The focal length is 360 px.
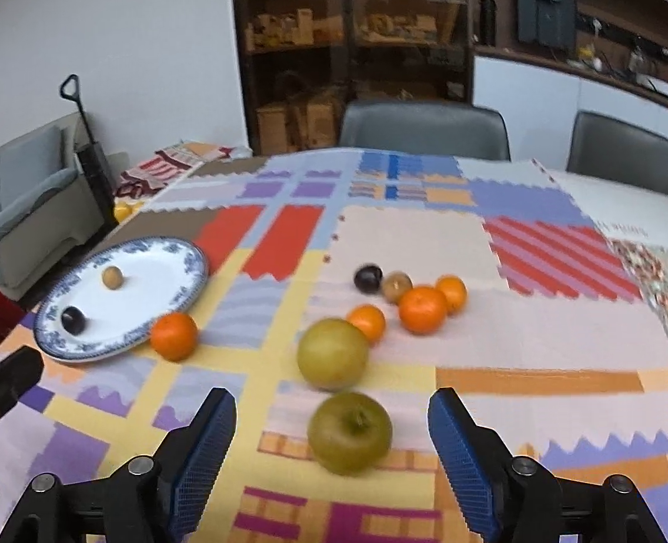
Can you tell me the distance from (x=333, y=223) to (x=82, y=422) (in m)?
0.357

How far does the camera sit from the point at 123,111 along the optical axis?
160.8 cm

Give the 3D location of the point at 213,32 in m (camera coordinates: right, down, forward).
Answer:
(-0.550, -1.123, 1.352)

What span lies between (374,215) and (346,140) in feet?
1.123

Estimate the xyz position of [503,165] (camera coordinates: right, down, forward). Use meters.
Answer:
(0.338, -0.217, 0.653)

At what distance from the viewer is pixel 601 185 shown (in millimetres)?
593

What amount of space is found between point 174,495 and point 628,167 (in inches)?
42.00

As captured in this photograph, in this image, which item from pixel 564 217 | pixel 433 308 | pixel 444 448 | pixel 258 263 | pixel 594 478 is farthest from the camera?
pixel 564 217

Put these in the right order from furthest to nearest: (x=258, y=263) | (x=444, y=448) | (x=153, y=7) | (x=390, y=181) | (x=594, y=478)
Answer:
(x=153, y=7)
(x=390, y=181)
(x=258, y=263)
(x=594, y=478)
(x=444, y=448)

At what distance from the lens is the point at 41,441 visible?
0.198m

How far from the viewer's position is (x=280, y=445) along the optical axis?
0.697ft

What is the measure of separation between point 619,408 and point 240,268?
386 millimetres

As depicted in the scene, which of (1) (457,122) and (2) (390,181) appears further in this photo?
(1) (457,122)

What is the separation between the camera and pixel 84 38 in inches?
53.20

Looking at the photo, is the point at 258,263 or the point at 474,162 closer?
the point at 258,263

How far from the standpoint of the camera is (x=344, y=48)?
1.109m

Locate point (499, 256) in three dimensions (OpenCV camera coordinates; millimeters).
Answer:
(186, -19, 379)

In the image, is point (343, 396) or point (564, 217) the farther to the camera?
point (564, 217)

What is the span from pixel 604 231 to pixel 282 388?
0.501 meters

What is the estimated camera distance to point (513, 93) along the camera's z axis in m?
0.980

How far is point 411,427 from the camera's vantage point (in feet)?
0.716

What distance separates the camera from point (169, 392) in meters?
0.248

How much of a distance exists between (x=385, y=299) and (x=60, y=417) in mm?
309
